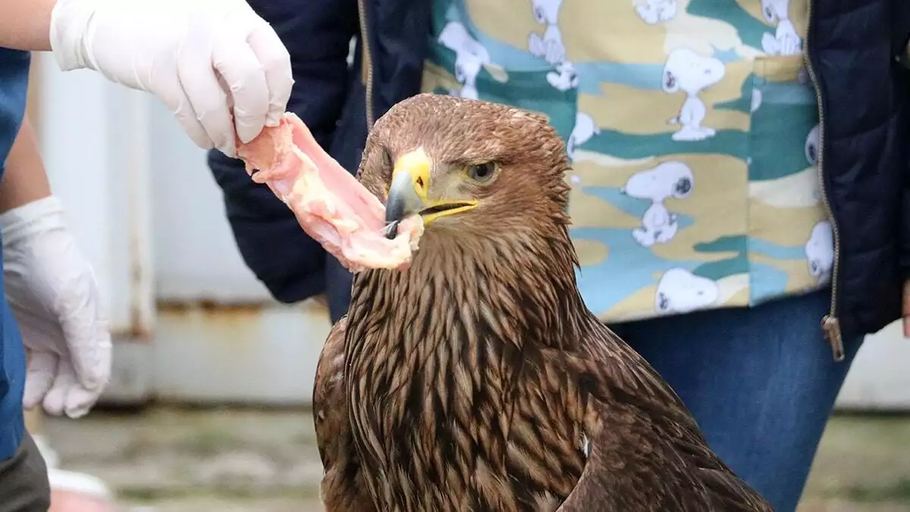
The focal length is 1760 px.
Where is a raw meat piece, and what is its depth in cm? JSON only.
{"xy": [327, 198], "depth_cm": 106.0}
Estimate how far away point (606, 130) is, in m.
1.345
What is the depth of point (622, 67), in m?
1.332
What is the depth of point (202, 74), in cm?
110.0
